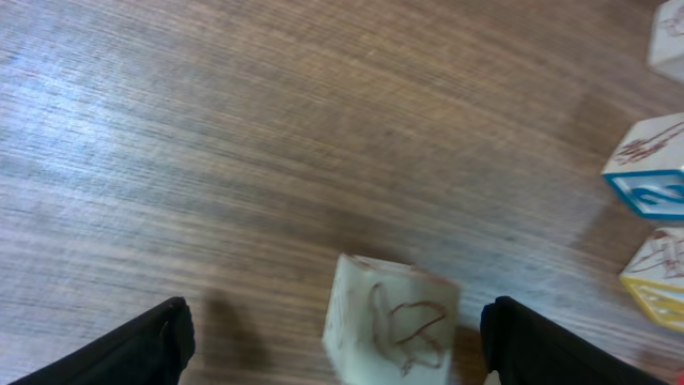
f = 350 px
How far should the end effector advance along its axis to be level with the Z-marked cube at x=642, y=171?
Looking down the gripper's axis, the fingertips are behind the Z-marked cube at x=642, y=171 by 5.0 cm.

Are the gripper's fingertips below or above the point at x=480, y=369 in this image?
The gripper's fingertips appear above the point at x=480, y=369 in the image.

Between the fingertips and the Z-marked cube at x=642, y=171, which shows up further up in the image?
The Z-marked cube at x=642, y=171 is further up in the image.

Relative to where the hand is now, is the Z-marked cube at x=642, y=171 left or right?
Measured against the claw, the Z-marked cube at x=642, y=171 lies right.

